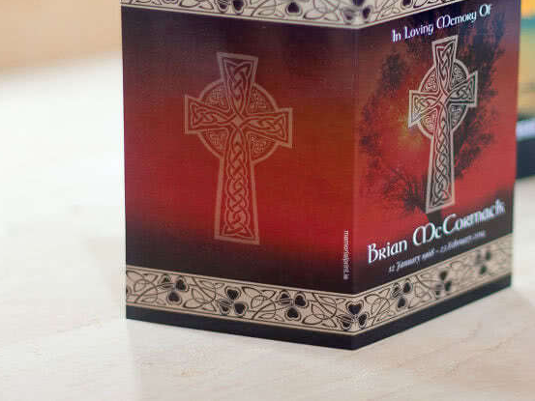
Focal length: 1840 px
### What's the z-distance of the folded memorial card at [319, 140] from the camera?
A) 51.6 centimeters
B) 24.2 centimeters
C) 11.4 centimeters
A

